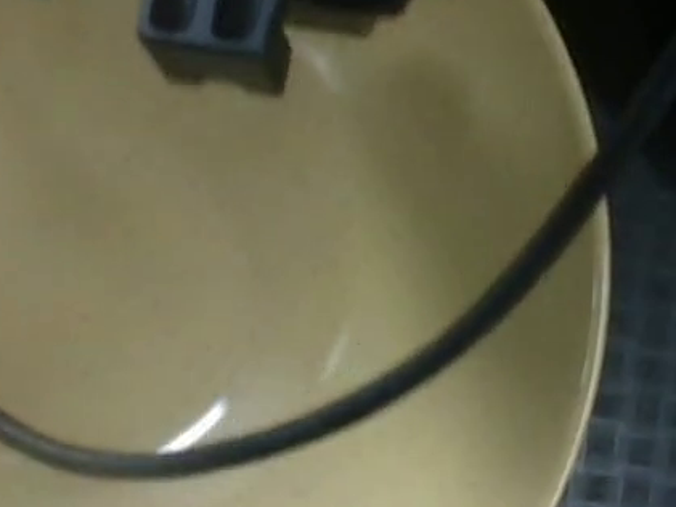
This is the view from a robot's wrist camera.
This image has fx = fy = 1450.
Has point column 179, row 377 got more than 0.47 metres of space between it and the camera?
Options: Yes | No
No
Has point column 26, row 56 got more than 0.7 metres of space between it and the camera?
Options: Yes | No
No
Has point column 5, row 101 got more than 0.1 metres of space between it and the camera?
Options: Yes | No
Yes
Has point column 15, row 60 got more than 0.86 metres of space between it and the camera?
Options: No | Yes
No
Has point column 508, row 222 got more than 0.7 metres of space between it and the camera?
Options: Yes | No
No
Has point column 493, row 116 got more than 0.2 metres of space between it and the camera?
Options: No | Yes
Yes
